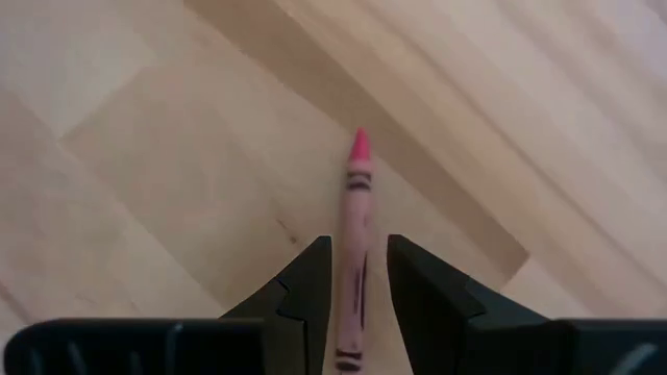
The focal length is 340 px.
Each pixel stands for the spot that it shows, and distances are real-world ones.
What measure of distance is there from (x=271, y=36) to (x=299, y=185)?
0.191 ft

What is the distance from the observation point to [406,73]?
0.13m

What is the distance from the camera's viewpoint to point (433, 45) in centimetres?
13.1

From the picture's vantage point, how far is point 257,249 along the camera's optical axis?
0.388 feet

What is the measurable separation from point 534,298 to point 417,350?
67 mm

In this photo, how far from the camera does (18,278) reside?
0.11 metres

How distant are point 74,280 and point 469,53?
166 millimetres

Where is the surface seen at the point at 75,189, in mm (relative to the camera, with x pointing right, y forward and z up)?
(-90, 117, 0)

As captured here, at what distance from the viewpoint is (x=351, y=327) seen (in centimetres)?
11.5

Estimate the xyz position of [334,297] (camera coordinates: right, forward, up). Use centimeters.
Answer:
(0.1, 11.8, -3.8)

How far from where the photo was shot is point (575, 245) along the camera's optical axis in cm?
12.4

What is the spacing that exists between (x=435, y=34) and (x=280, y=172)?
81 millimetres

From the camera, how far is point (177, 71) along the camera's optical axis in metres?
0.12

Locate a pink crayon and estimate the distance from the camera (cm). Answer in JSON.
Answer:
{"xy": [357, 245], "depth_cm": 11.9}

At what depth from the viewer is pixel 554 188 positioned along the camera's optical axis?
12.7 centimetres
